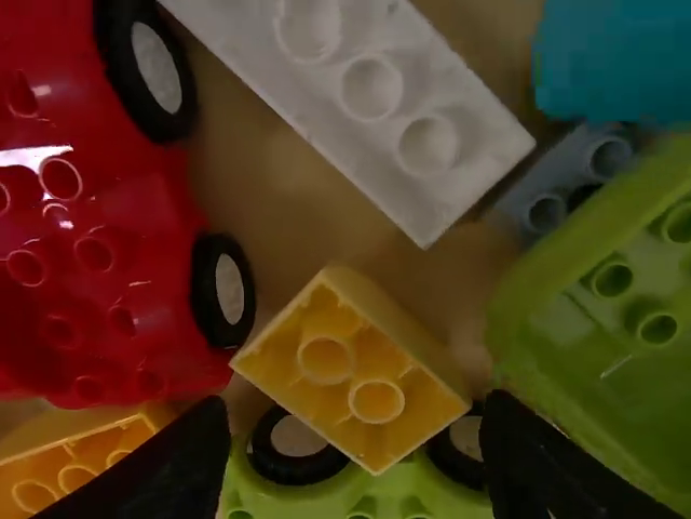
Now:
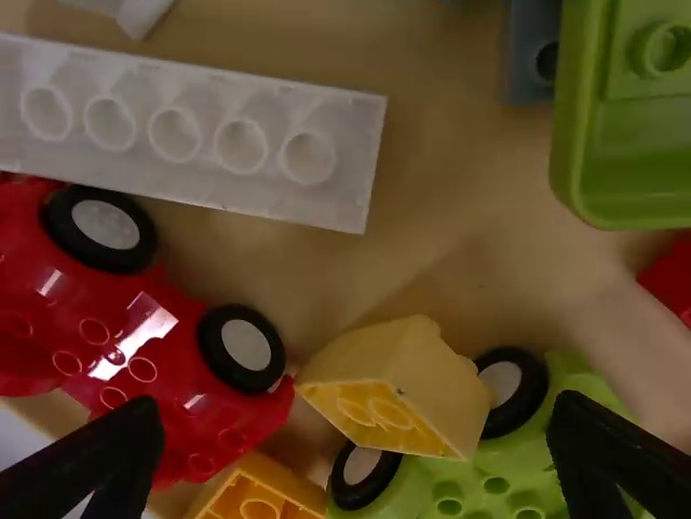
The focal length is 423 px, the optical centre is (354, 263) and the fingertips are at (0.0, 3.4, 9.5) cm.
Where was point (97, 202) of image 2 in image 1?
[155, 34]
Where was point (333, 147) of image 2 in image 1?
[453, 154]
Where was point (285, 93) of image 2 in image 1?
[448, 71]
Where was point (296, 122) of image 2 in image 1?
[434, 103]
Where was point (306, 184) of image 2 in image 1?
[404, 170]
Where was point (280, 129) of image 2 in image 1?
[416, 99]
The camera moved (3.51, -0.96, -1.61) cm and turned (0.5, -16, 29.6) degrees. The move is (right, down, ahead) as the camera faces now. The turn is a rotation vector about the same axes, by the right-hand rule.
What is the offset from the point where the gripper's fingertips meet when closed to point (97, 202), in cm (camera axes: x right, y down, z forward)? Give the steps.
In image 1: (155, 34)
Lens distortion: small
Corrected for the turn = (155, 34) rotated by (-0.5, 16, -29.6) degrees = (208, 149)
Parallax in x = 208 − 97 = 111 px
Pixels from centre = 208 − 354 = -146 px
Depth = (focal length × move right − pixels from centre × move ahead) / parallax = (423 × 3.51 − (-146) × (-1.61)) / 111 = (1484.73 − 235.06) / 111 = 1249.67 / 111 = 11.3 cm
Right of the camera = (x − centre x) × depth / focal length = (97 − 354) × 11.3 / 423 = -6.9 cm
Down from the camera = (y − centre y) × depth / focal length = (202 − 263) × 11.3 / 423 = -1.6 cm
Offset = (right, down, depth) − fingertips = (-6.9, -1.6, 11.3) − (0.0, 3.4, 9.5) = (-6.9, -5.0, 1.8) cm
Would closing now pinch that exact spot? no
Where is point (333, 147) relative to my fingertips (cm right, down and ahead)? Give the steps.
In image 1: (453, 154)
Lens distortion: small
Corrected for the turn = (453, 154) rotated by (-0.5, 16, -29.6) degrees = (508, 79)
Parallax in x = 508 − 333 = 175 px
Pixels from centre = 508 − 354 = 154 px
Depth = (focal length × move right − pixels from centre × move ahead) / parallax = (423 × 3.51 − 154 × (-1.61)) / 175 = (1484.73 − (-247.94)) / 175 = 1732.67 / 175 = 9.9 cm
Right of the camera = (x − centre x) × depth / focal length = (333 − 354) × 9.9 / 423 = -0.5 cm
Down from the camera = (y − centre y) × depth / focal length = (147 − 263) × 9.9 / 423 = -2.7 cm
Offset = (right, down, depth) − fingertips = (-0.5, -2.7, 9.9) − (0.0, 3.4, 9.5) = (-0.5, -6.1, 0.4) cm
Would closing now pinch that exact spot? no
